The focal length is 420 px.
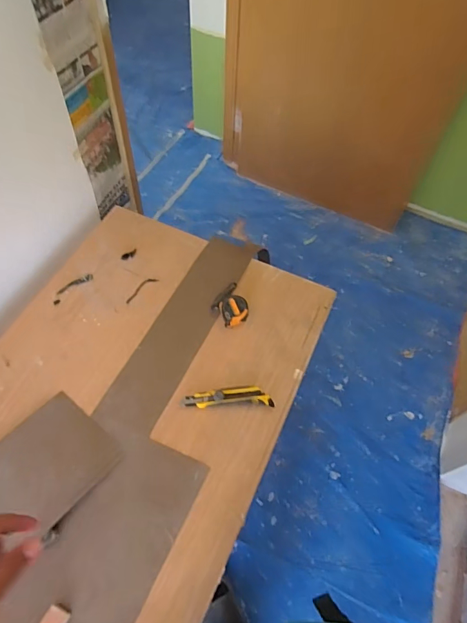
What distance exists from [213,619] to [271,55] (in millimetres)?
1905

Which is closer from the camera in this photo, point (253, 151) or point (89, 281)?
point (89, 281)

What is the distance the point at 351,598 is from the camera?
3.941 feet

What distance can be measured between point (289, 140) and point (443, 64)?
0.674 metres

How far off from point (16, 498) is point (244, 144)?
1763 mm

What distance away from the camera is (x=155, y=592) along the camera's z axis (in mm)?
669

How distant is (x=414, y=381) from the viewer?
1.573 metres

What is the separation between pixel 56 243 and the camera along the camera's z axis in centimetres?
101.7

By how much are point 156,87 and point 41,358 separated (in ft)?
6.654

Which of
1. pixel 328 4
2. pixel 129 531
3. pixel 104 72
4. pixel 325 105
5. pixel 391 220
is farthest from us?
pixel 391 220

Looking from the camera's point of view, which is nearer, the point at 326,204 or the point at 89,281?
the point at 89,281

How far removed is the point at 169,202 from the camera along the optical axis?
1997 mm

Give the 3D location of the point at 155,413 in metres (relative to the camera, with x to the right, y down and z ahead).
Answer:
(-0.151, 0.196, 0.813)

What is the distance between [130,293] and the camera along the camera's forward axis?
3.131 feet

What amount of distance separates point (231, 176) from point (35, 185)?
135.1 centimetres

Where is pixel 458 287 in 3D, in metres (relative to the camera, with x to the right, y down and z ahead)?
(0.967, -0.104, 1.818)

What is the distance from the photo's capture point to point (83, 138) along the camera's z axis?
97.9 centimetres

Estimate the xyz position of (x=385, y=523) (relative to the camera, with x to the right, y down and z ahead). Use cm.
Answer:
(46.8, 65.3, 130.3)

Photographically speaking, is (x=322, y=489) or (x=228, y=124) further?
(x=228, y=124)

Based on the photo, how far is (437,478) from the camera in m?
1.347

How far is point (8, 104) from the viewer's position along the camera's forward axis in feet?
2.537

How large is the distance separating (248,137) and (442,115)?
0.821 meters

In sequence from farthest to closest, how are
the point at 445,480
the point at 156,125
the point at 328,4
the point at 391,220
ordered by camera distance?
1. the point at 156,125
2. the point at 391,220
3. the point at 328,4
4. the point at 445,480
